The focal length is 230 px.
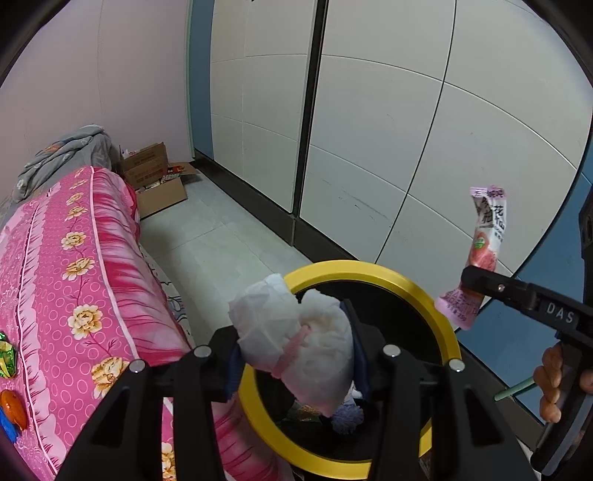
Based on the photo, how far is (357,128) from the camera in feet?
1.787

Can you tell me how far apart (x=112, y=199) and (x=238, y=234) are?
758 mm

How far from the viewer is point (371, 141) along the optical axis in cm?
53.7

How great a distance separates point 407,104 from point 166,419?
0.678 metres

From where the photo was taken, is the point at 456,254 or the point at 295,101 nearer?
the point at 456,254

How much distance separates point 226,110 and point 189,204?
2.008ft

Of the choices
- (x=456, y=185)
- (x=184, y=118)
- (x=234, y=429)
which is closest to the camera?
(x=234, y=429)

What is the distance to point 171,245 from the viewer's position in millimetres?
1019

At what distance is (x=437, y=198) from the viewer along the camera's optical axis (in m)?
0.474

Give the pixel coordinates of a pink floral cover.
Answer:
(74,266)

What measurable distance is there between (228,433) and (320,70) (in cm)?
80.7

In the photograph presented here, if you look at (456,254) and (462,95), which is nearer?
(462,95)

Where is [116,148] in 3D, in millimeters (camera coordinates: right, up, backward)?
(-1170, 671, -1015)

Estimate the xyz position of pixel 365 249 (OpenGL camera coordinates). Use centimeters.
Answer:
(23.1, 0.9, -74.0)

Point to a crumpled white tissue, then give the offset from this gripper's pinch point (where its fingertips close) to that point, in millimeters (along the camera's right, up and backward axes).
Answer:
[293, 333], offset (-1, 4, 49)

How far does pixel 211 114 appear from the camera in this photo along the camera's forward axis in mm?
1055

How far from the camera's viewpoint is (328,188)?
2.417 ft

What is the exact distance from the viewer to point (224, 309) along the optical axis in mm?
821

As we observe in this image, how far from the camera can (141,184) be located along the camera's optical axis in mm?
1100
